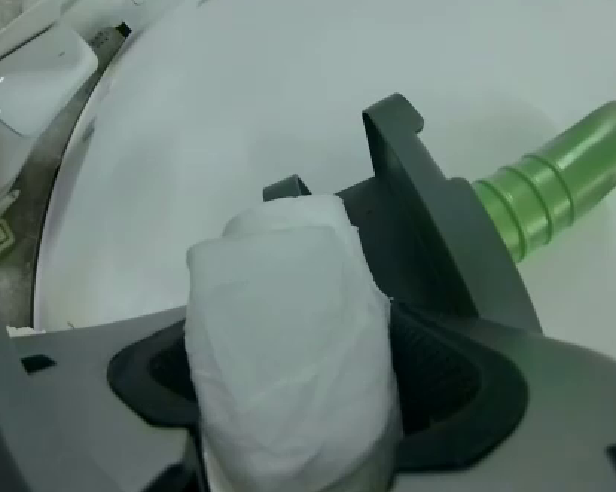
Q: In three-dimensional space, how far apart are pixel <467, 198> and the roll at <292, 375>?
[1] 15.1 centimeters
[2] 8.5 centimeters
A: 2
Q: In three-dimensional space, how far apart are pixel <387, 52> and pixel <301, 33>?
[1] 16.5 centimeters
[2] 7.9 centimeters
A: 1
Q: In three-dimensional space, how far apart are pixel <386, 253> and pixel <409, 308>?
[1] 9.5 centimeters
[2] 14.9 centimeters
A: 1
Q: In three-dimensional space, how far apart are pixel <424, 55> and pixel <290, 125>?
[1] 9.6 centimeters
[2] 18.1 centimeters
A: 2
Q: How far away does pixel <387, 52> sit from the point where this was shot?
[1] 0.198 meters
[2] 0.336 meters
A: 1
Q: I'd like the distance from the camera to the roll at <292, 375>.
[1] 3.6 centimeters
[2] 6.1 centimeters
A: 2
